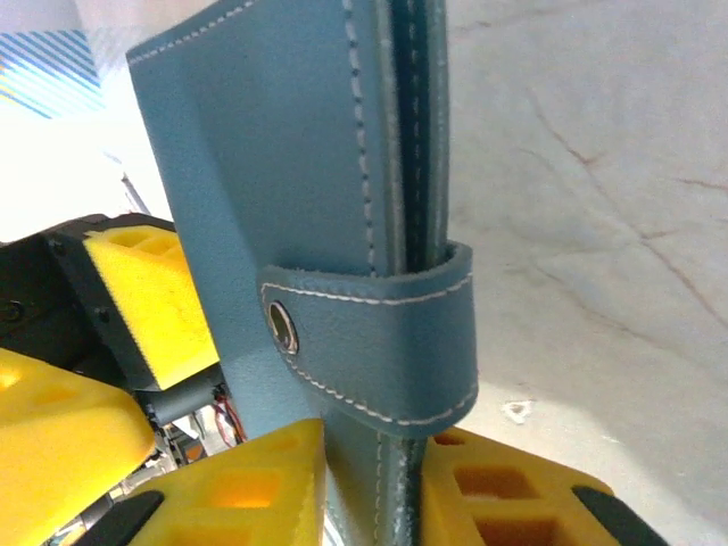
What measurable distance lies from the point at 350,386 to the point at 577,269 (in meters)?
0.05

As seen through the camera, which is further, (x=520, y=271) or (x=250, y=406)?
(x=250, y=406)

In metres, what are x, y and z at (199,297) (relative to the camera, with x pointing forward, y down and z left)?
(0.111, 0.006, 0.040)

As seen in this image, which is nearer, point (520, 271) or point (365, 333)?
point (365, 333)

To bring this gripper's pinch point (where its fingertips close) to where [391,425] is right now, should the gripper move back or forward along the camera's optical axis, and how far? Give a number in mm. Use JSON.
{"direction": "back", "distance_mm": 34}

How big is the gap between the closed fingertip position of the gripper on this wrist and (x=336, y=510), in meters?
0.02

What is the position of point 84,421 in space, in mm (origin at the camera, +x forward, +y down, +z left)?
(82, 27, 51)

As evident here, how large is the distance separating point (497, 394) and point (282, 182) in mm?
76

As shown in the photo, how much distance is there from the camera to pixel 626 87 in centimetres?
6.3

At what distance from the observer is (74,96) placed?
1.648 ft

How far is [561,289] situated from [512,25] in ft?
0.15

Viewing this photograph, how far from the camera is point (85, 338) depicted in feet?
0.52

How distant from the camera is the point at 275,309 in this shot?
0.232ft

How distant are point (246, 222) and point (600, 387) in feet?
0.24

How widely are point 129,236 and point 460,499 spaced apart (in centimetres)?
13.0

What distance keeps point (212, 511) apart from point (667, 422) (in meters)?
0.07

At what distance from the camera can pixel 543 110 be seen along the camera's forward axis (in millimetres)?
74

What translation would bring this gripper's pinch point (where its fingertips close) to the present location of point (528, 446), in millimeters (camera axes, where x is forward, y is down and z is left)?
(13, 6, -39)

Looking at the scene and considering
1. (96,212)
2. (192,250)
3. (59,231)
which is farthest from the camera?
(96,212)

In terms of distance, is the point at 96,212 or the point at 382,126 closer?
the point at 382,126

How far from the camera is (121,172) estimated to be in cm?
57.7

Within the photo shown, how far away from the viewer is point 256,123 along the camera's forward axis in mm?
65

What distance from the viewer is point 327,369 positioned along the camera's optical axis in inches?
2.58

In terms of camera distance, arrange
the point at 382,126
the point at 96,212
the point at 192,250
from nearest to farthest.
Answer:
the point at 382,126
the point at 192,250
the point at 96,212

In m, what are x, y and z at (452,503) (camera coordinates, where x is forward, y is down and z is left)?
(0.059, 0.031, -0.012)

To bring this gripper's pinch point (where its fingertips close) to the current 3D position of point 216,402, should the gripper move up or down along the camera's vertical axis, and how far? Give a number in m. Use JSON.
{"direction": "down", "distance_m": 0.081}

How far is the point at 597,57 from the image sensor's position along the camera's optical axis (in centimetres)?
6.5
